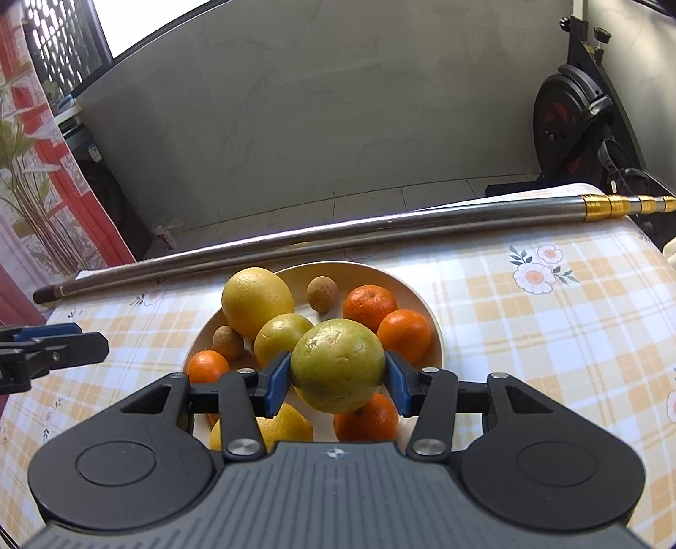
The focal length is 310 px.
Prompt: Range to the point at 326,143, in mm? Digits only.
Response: 1209

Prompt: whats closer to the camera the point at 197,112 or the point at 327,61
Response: point at 327,61

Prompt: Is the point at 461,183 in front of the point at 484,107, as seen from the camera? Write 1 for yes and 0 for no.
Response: 0

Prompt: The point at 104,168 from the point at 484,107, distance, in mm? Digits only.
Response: 1747

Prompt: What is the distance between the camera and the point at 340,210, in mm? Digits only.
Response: 1306

